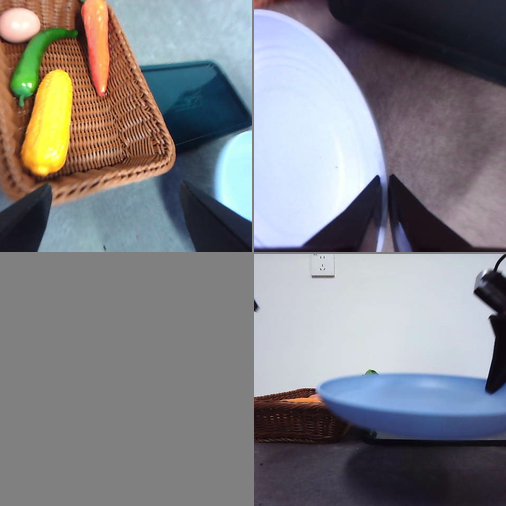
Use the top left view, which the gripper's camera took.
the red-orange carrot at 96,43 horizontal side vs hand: left
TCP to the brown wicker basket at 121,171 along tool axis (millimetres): 121
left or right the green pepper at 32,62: left
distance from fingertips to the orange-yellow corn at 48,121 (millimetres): 162
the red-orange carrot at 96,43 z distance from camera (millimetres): 352
